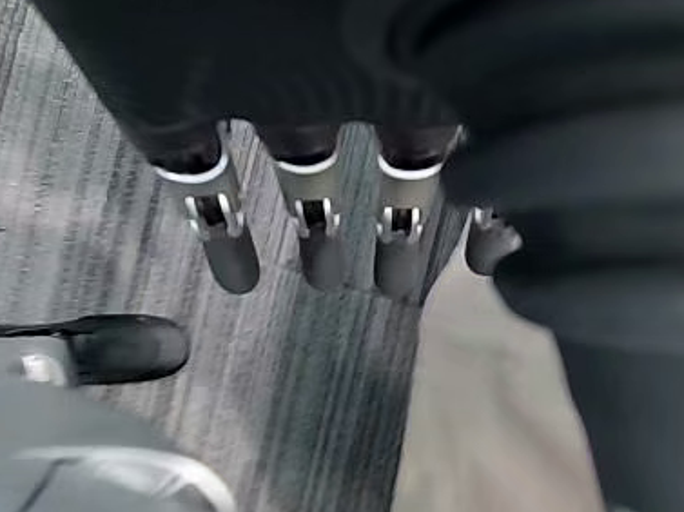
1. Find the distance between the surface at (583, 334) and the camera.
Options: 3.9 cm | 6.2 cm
6.2 cm
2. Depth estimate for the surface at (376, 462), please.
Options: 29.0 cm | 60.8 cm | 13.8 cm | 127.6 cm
60.8 cm
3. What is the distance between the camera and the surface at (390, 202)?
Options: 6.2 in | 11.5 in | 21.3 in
6.2 in
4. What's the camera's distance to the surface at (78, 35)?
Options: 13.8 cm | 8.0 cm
8.0 cm
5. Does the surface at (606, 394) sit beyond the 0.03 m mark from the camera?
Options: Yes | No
Yes
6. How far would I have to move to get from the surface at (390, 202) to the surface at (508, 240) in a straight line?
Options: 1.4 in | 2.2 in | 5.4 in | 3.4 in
1.4 in
